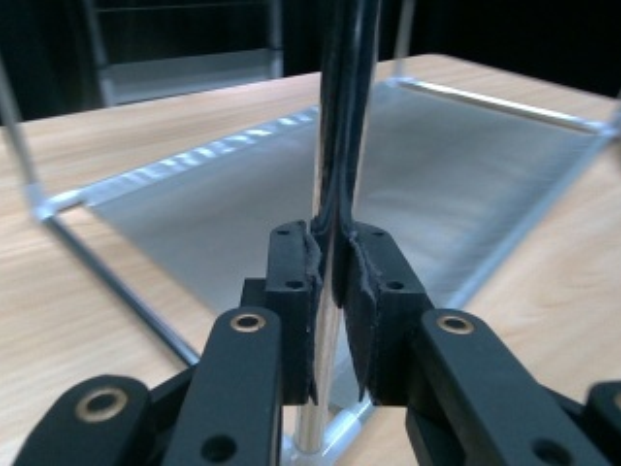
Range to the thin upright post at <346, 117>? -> About 8.5 cm from the camera.
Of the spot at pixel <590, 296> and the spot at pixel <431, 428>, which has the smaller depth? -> The spot at pixel <431, 428> is nearer.
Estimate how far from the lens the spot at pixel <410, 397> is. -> 7.7 cm from the camera.
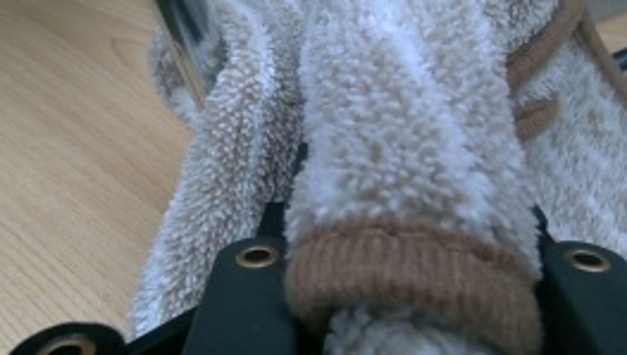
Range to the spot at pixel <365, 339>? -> About 6.3 cm from the camera.
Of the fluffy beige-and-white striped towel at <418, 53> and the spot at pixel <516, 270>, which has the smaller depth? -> The spot at pixel <516, 270> is nearer.
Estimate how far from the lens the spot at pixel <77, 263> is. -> 15.8 cm from the camera.
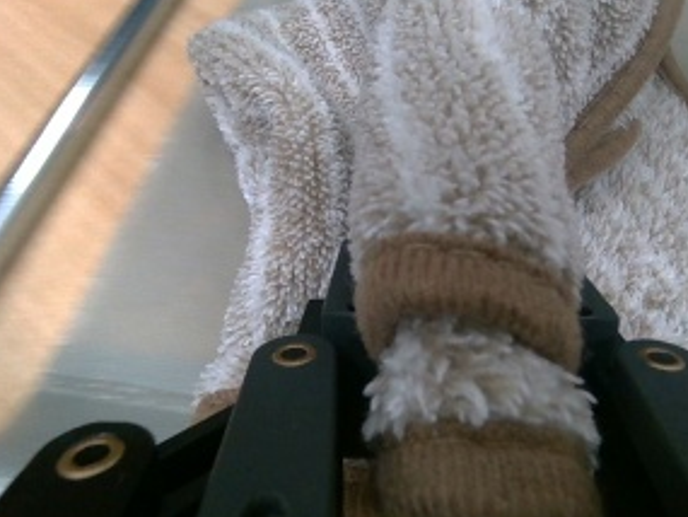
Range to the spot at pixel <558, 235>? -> About 7.1 cm from the camera.
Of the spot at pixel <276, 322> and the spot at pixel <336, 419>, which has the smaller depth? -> The spot at pixel <336, 419> is nearer.
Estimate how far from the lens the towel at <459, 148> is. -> 7.8 cm from the camera.
